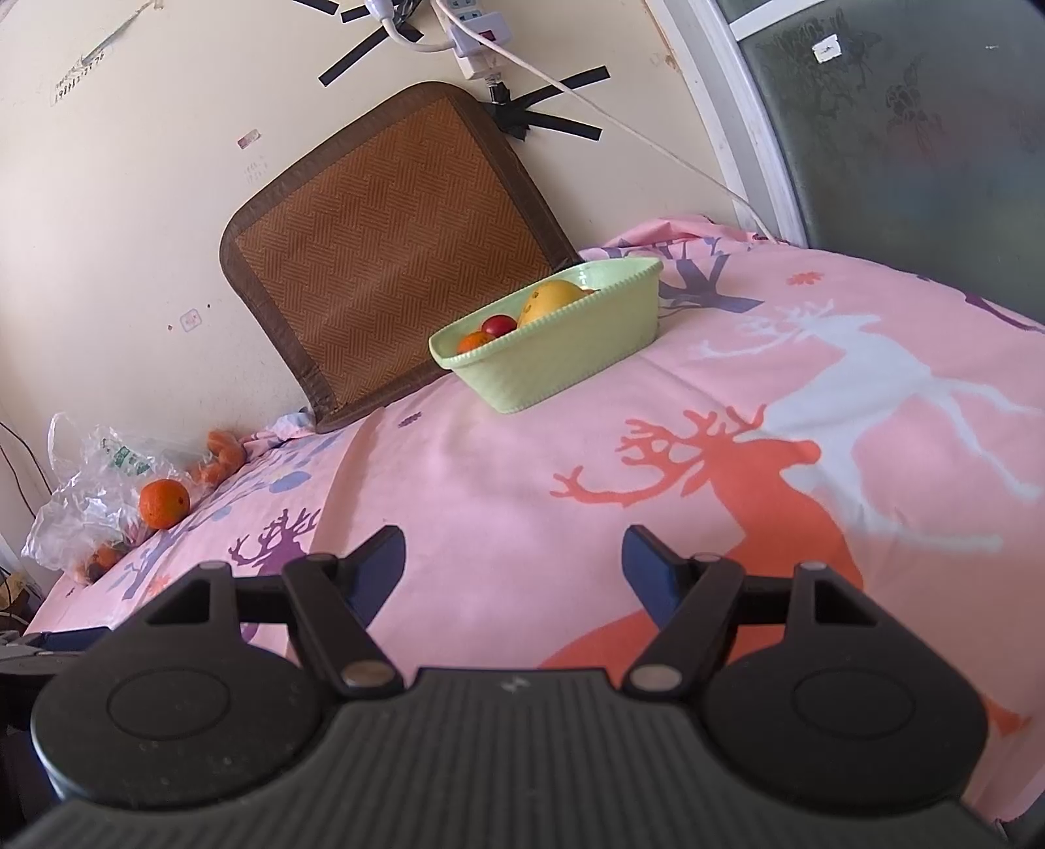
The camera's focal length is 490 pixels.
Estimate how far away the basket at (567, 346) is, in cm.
33.5
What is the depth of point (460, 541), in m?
0.233
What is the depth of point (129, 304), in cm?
55.3
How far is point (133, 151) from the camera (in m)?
0.468
